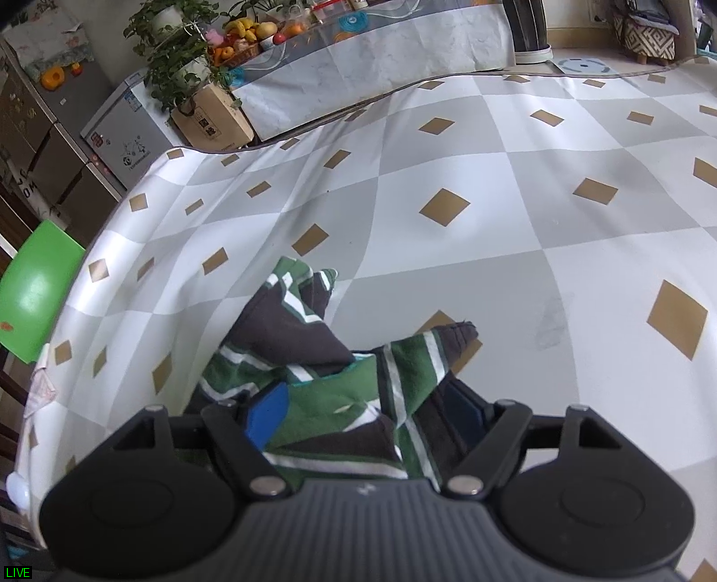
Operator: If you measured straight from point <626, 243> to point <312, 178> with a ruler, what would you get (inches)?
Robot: Going straight from point <626, 243> to point <312, 178> covers 18.1 inches.
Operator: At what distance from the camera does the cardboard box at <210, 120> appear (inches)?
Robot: The cardboard box at <210, 120> lies at roughly 47.9 inches from the camera.
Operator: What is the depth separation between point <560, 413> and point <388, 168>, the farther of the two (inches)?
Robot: Subtracting the depth of point <560, 413> from that of point <388, 168> gives 10.3 inches.
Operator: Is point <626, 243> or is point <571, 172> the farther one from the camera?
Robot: Between point <571, 172> and point <626, 243>, the one that lies farther from the camera is point <571, 172>.
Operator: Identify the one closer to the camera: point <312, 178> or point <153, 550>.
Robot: Of point <312, 178> and point <153, 550>, the one in front from the camera's view is point <153, 550>.
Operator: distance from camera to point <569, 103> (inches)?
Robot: From the viewpoint of this photo, point <569, 103> is 15.7 inches away.
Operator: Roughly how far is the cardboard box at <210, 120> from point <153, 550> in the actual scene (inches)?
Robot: Between the cardboard box at <210, 120> and point <153, 550>, the distance is 64.0 inches.
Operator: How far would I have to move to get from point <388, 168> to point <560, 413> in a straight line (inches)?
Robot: In the real scene, point <388, 168> and point <560, 413> are separated by 14.5 inches, point to point.
